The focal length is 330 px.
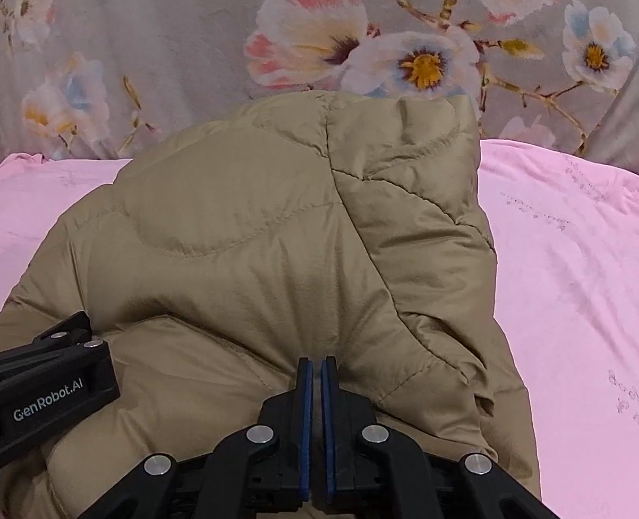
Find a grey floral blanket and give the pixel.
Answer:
[157, 12]

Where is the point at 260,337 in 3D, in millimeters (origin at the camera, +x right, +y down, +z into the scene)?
(-21, 28, 116)

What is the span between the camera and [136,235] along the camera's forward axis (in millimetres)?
140

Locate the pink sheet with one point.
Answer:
(608, 304)

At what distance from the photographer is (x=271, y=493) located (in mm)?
58

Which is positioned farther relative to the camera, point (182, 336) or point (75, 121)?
point (75, 121)

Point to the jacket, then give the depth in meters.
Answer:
[238, 262], 0.123 meters

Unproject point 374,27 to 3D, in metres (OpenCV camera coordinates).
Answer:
(0.075, -0.325, 0.372)

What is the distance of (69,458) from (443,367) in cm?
12.3

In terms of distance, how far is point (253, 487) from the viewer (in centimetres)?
5.7

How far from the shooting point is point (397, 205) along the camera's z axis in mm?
127

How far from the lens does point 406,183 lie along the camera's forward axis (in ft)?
0.433

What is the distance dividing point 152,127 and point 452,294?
0.563 m

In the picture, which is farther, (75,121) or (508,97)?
(75,121)

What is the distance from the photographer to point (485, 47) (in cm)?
36.5

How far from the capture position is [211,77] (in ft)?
1.415

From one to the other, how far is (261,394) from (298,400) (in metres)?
0.023

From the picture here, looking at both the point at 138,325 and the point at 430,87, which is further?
the point at 430,87

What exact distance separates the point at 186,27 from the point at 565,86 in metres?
0.587

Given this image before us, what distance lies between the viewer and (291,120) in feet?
0.570
